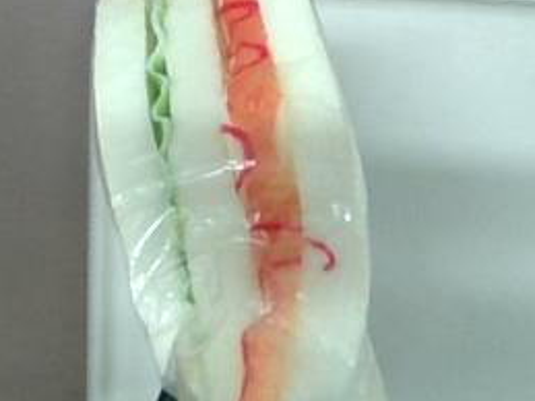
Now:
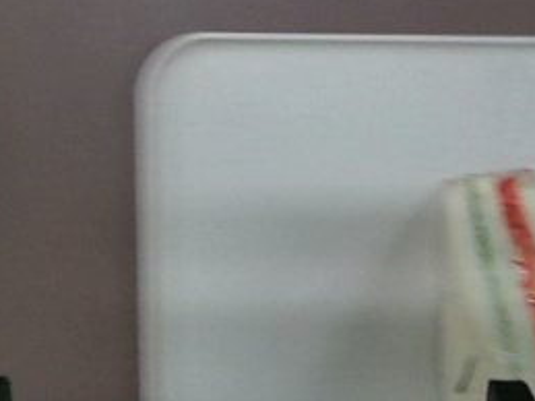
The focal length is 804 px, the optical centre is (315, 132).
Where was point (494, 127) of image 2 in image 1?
out of view
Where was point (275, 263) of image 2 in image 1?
hidden
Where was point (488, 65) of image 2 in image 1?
out of view
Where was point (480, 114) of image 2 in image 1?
out of view
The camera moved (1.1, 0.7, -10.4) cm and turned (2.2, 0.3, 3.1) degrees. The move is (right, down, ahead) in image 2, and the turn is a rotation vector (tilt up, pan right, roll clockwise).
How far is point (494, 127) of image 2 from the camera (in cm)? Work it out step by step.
Match in image 1: out of view, so can't triangulate
Depth by eye ~ 42.9 cm
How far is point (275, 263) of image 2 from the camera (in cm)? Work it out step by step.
Match in image 1: hidden, so can't triangulate
Depth by eye ~ 43.2 cm
